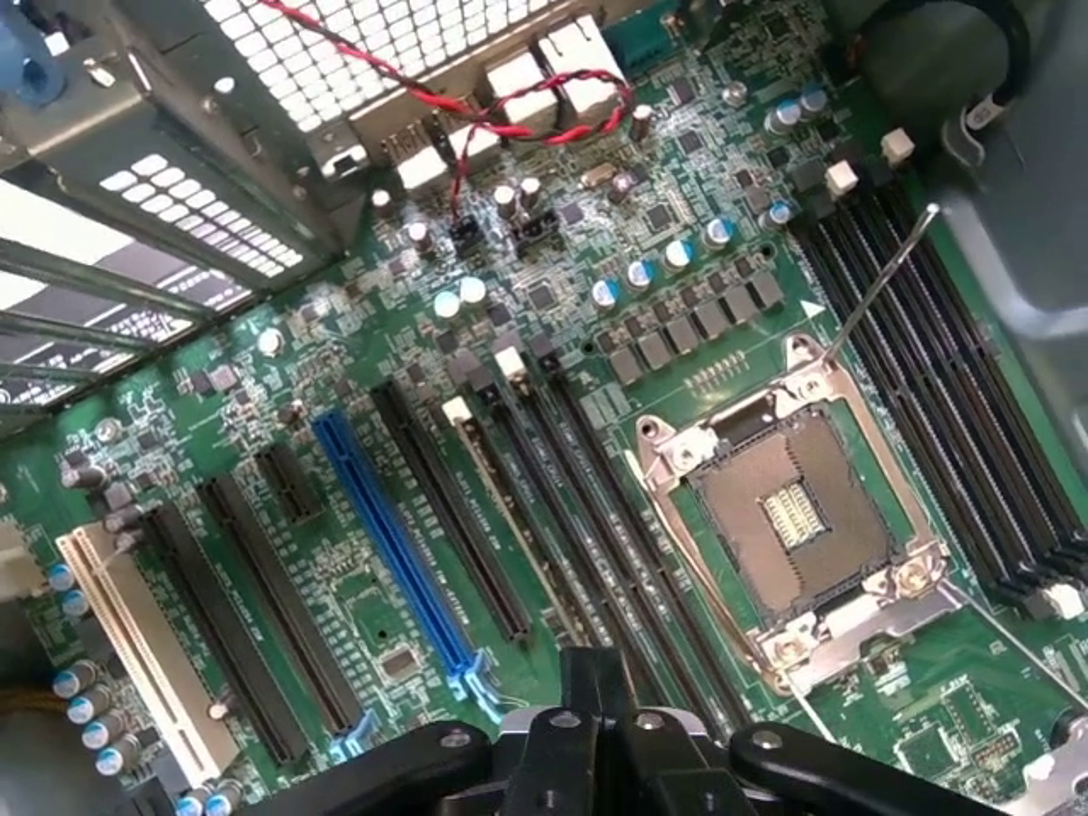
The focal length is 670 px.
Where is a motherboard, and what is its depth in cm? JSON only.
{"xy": [556, 420], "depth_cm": 21.8}
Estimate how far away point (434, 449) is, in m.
0.216
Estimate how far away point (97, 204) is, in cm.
12.5
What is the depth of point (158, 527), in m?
0.204
